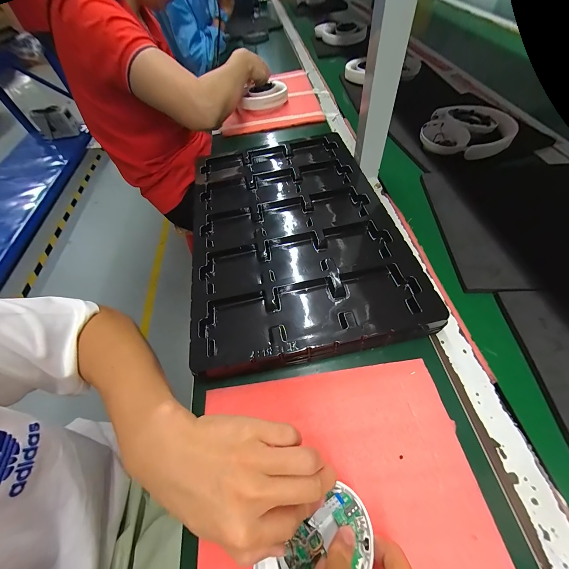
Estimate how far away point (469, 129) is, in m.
0.496
